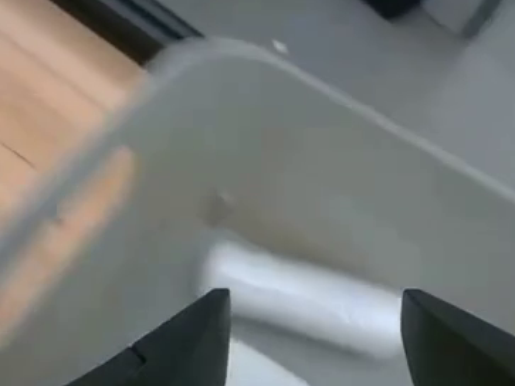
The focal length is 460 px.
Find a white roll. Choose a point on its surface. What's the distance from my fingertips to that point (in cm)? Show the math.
Where the fingertips would meet: pixel (325, 304), depth ≈ 10.9 cm
White roll: pixel (298, 302), depth ≈ 17.8 cm
Forward = object depth - fingertip depth = 17.8 - 10.9 = 6.9 cm
Right of the fingertips ≈ -0.4 cm
Down from the fingertips ≈ 1.1 cm
Distance = √(forward² + right² + down²) = √(6.9² + (-0.4)² + 1.1²) = 7.0 cm
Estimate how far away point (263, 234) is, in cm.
19.3
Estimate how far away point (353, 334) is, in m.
0.179
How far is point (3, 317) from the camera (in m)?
0.148
